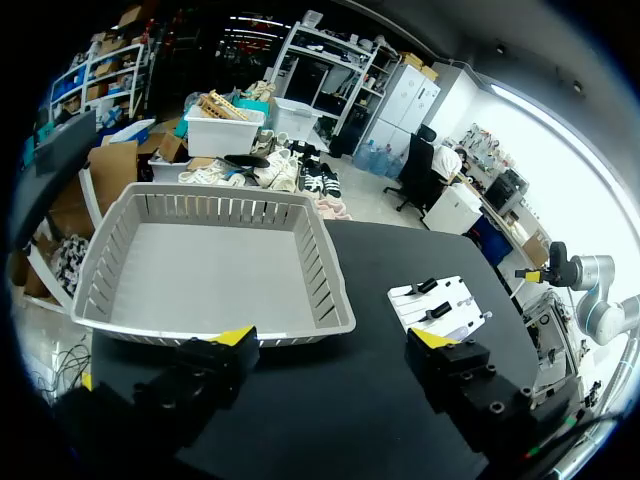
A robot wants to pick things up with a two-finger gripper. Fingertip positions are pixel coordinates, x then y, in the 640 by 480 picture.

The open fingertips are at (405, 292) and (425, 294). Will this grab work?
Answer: No

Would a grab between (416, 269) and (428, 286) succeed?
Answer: No

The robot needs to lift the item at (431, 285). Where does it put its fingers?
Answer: [[408, 281], [423, 305]]

